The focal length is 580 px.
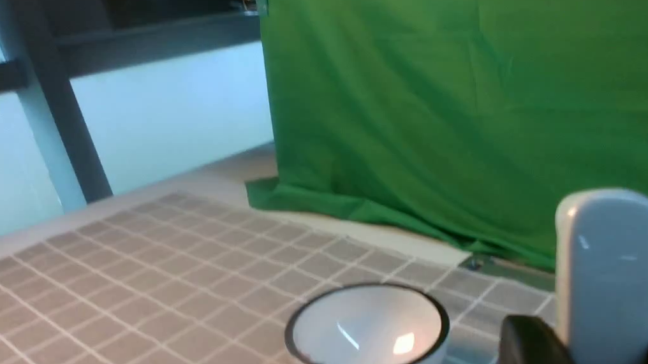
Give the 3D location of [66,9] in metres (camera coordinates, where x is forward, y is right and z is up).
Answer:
(1.272, -0.537, 0.358)

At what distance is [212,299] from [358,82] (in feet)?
0.926

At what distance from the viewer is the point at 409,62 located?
0.600 m

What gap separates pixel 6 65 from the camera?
1.189m

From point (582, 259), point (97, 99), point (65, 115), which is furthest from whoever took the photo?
point (97, 99)

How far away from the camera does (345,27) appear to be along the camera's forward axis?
0.648 m

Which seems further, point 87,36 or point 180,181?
point 87,36

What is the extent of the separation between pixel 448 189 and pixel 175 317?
304 mm

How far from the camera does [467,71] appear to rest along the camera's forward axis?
1.829 ft

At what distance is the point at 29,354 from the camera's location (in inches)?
20.71

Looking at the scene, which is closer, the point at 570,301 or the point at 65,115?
the point at 570,301

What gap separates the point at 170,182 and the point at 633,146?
0.694m

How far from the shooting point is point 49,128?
4.116 ft

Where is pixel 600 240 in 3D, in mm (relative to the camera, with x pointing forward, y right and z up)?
(96, 47, -10)

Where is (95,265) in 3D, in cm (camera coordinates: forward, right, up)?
(68.8, -26.4, -9.7)

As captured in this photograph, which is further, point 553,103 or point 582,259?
point 553,103

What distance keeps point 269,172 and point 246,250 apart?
0.274 metres

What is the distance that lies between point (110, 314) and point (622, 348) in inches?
21.74

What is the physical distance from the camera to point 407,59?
60.1 centimetres

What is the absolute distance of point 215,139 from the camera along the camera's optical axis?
157.1 centimetres

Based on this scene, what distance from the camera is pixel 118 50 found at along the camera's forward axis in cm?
137.2

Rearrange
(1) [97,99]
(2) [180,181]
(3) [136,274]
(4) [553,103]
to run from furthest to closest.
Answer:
1. (1) [97,99]
2. (2) [180,181]
3. (3) [136,274]
4. (4) [553,103]
